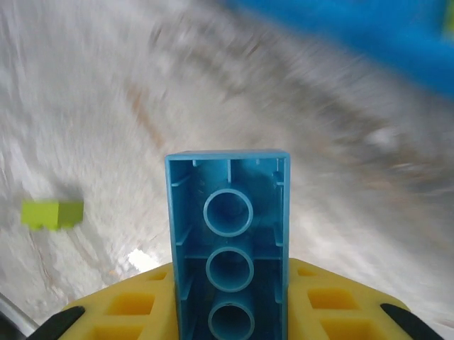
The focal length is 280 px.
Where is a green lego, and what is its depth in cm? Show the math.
Location: (54, 215)
Edge pixels: (52, 201), (52, 230)
Span in the image = 230 − 201 = 29 px
Real span ≈ 2.3 cm
Distance = focal length × real span ÷ span in the image = 280 × 2.3 ÷ 29 = 22.2 cm
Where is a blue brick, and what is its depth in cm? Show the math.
Location: (221, 221)
Edge pixels: (172, 245), (288, 245)
Span in the image = 288 − 172 = 116 px
Real span ≈ 3.0 cm
Distance = focal length × real span ÷ span in the image = 280 × 3.0 ÷ 116 = 7.2 cm
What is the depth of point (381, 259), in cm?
21.3
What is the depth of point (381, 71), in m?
0.231
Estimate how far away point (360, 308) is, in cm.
6.4
